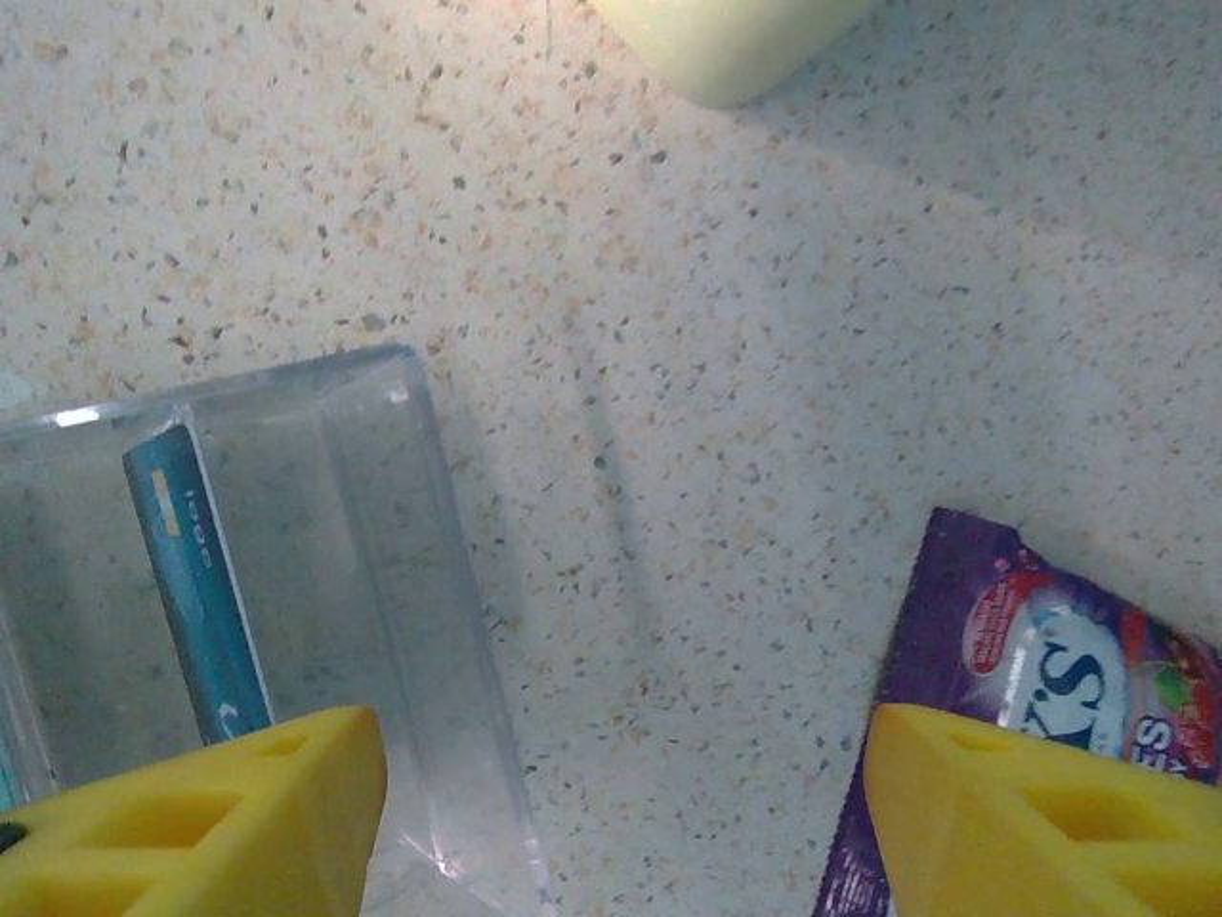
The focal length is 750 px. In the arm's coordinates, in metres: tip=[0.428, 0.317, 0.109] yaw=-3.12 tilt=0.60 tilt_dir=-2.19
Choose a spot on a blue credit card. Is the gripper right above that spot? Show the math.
Blue credit card: at (167, 478)
Spot straight below the gripper: (480, 616)
Gap right in the image ≈ -0.056 m
Gap up in the image ≈ 0.034 m
Image right, in the arm's axes = (cos(yaw), sin(yaw)) = (cos(-3.12), sin(-3.12)) = (-1.000, -0.022)
Image up, in the arm's axes = (-sin(yaw), cos(yaw)) = (0.022, -1.000)
Move = gap right · image right + gap up · image up = -0.056 · (-1.000, -0.022) + 0.034 · (0.022, -1.000) = (0.057, -0.033) m
Target = tip + move = (0.428, 0.317) + (0.057, -0.033) = (0.485, 0.284) m
Length of the move = √(0.057² + (-0.033)²) = 0.066 m
Lined up (within 0.02 m)? 0.066 ≥ 0.02, so no
